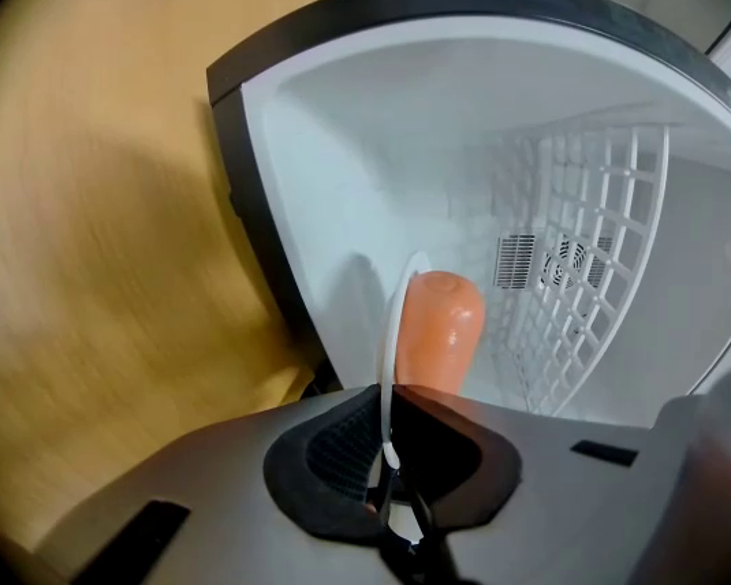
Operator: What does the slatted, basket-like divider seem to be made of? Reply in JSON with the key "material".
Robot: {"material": "plastic"}
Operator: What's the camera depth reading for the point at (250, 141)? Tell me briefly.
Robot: Roughly 0.07 m.
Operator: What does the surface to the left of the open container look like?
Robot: It is a smooth, yellowish-tan surface that looks like wood.
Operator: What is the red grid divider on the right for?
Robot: The grid divider is white, not red.
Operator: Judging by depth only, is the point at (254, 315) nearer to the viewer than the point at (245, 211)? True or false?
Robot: false
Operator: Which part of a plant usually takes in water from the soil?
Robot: The roots usually take in water from the soil.
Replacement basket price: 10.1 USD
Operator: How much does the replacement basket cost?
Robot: The replacement basket costs 10.1 USD.
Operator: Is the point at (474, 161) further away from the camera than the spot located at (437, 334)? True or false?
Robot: true
